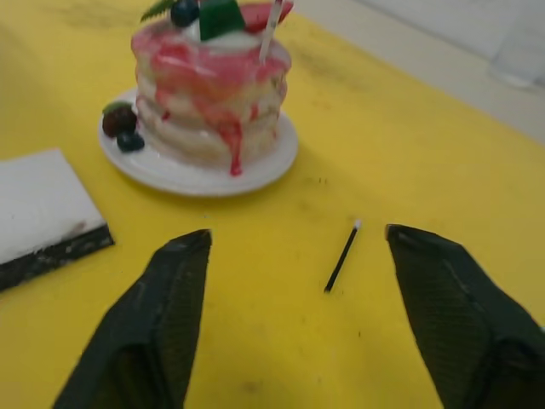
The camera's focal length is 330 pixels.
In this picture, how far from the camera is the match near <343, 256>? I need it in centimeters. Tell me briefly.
About 17.0 centimeters.

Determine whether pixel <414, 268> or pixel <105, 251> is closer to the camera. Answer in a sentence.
I'd say pixel <414, 268>.

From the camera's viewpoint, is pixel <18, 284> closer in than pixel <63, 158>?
Yes

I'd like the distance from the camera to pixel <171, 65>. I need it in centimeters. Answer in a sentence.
Its depth is about 15.4 centimeters.

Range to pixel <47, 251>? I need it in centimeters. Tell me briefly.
Approximately 13.9 centimeters.

